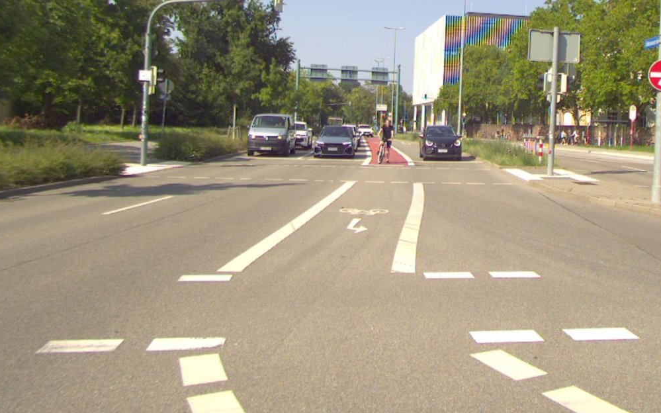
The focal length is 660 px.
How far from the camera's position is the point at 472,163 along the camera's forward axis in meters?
25.6

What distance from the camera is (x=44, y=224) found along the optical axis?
985 centimetres

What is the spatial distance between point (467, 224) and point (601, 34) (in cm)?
5912

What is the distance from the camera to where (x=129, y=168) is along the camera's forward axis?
20385 millimetres

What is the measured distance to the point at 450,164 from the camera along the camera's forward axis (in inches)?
973

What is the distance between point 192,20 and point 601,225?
226 feet

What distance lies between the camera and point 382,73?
68.9 m

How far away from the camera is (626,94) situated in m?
60.5

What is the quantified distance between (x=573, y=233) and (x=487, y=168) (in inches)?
545

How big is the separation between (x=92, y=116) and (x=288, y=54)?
2399cm

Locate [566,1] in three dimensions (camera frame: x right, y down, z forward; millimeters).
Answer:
(27497, -22927, 72802)

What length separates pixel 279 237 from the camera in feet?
29.0

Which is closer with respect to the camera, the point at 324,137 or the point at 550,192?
the point at 550,192

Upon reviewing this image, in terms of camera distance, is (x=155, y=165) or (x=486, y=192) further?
(x=155, y=165)

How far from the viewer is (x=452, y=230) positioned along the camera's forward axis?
943 centimetres

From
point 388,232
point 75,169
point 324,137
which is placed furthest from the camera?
point 324,137

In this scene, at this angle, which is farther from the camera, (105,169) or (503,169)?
(503,169)

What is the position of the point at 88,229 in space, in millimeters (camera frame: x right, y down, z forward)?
(-3290, 284, 9433)

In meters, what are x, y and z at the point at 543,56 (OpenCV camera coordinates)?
(6.76, -4.55, 20.02)

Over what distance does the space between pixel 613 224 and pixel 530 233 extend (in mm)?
1737

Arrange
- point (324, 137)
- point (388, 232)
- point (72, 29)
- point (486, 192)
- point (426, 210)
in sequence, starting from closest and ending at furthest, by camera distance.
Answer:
1. point (388, 232)
2. point (426, 210)
3. point (486, 192)
4. point (72, 29)
5. point (324, 137)

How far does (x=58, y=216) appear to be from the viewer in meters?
10.8

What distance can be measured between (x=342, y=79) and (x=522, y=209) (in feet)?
192
